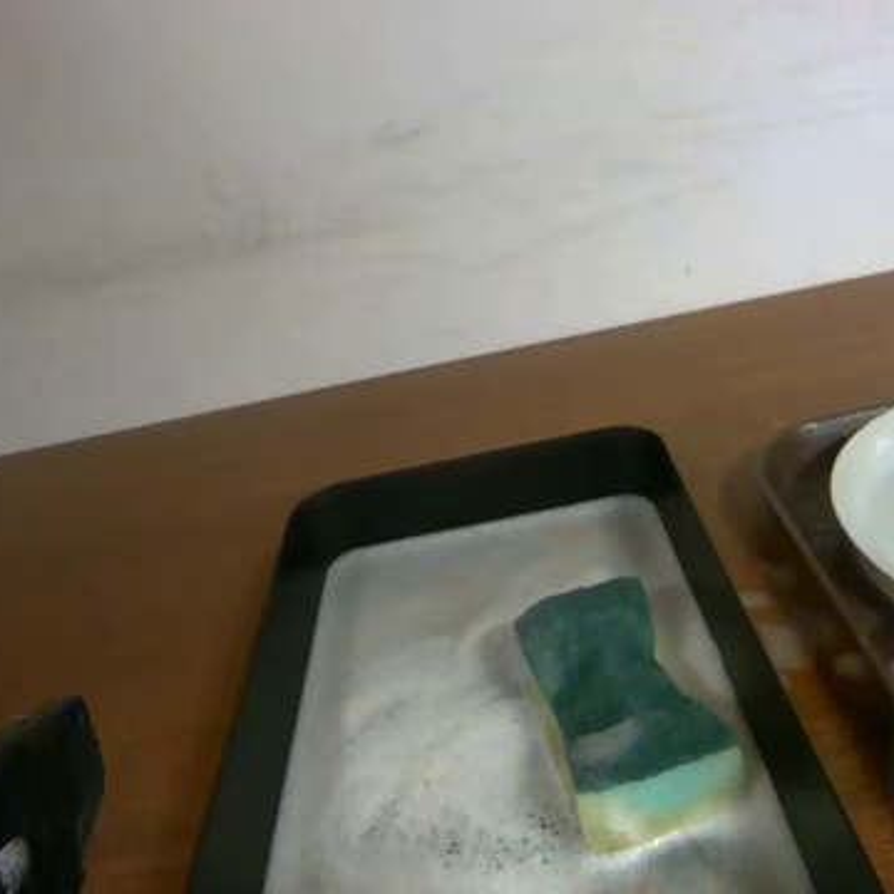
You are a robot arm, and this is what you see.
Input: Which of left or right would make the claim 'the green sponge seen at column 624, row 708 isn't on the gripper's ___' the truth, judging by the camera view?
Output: left
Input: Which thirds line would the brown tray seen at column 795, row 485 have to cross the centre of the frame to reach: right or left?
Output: left
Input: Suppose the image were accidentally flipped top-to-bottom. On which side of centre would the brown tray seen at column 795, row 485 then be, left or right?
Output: right
